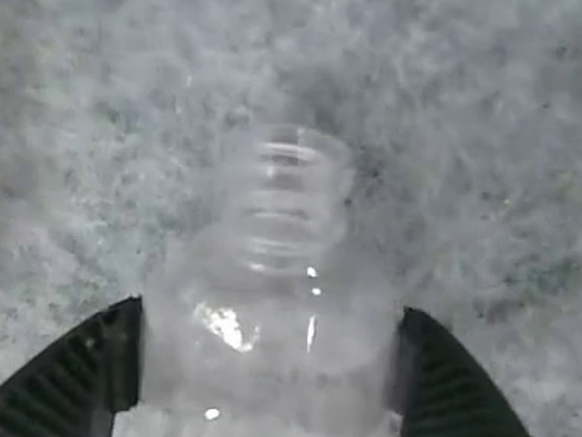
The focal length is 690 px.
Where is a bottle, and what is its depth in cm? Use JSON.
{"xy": [267, 329], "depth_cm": 12.0}
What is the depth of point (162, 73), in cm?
11.7
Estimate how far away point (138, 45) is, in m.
0.12
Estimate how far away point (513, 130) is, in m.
0.12
